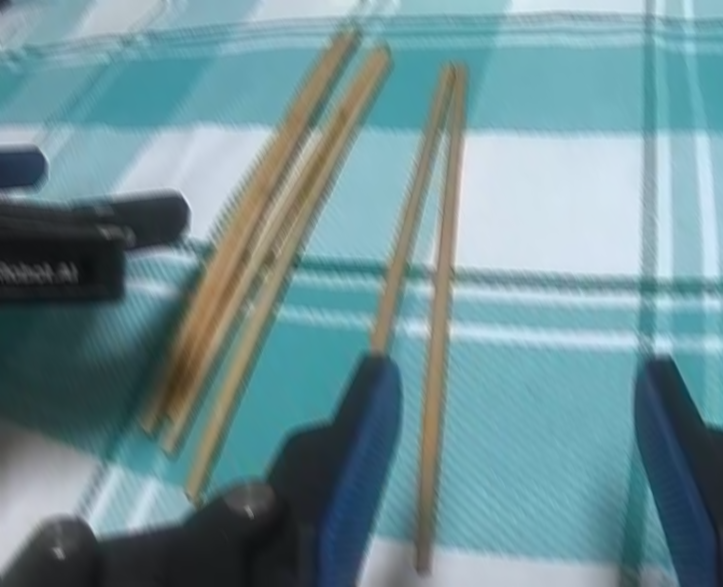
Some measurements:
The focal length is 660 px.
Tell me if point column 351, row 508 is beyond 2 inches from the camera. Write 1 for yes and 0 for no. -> 1
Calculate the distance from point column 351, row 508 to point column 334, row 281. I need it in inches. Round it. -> 6 inches
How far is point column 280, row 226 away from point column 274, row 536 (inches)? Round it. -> 8 inches
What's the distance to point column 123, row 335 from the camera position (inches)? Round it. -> 10 inches
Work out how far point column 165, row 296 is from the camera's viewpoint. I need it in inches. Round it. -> 10 inches
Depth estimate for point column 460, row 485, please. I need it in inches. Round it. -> 7 inches
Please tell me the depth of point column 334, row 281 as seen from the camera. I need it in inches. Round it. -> 10 inches
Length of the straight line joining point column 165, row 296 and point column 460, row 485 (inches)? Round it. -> 6 inches
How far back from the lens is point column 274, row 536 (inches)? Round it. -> 3 inches
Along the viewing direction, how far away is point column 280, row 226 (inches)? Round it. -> 10 inches
